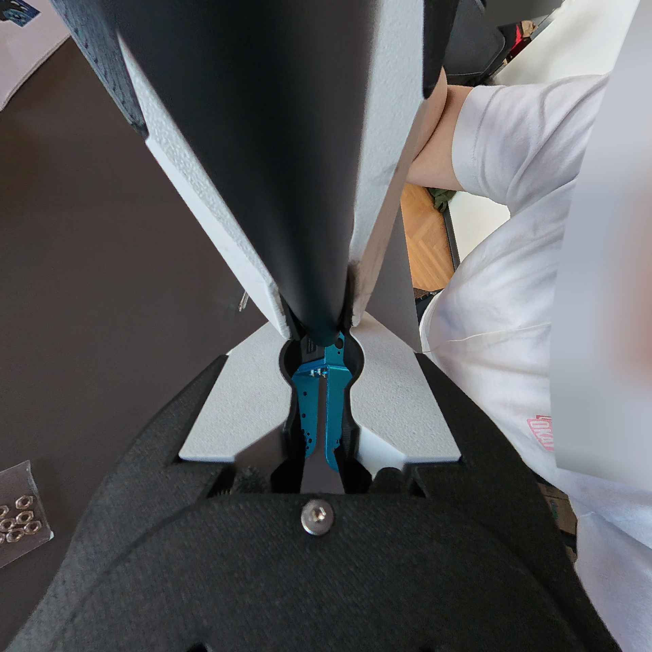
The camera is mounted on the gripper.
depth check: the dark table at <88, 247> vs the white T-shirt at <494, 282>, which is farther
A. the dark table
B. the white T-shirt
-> B.
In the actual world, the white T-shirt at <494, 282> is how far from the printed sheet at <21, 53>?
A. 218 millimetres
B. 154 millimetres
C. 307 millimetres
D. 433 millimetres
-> D.
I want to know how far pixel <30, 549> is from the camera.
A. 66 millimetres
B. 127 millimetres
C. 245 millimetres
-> B.
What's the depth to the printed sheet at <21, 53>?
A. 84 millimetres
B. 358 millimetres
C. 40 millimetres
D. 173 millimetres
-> D.
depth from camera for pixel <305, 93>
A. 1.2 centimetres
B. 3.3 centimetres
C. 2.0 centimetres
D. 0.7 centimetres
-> B.
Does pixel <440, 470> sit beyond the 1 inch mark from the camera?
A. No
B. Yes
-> B.
